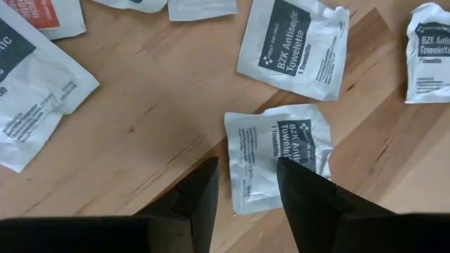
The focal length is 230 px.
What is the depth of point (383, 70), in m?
0.126
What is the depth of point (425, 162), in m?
0.135
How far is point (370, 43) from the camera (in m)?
0.124
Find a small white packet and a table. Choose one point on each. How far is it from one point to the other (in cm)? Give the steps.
Small white packet: pixel (278, 151), depth ≈ 11.5 cm
Table: pixel (140, 119), depth ≈ 10.4 cm
Gap across the image ≈ 6.7 cm
Depth gap = 11.5 - 10.4 = 1.1 cm
Straight-line distance = √(gap across the image² + depth gap²) = √(6.7² + 1.1²) = 6.8 cm
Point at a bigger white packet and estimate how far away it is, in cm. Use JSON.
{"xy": [31, 98], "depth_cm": 9.4}
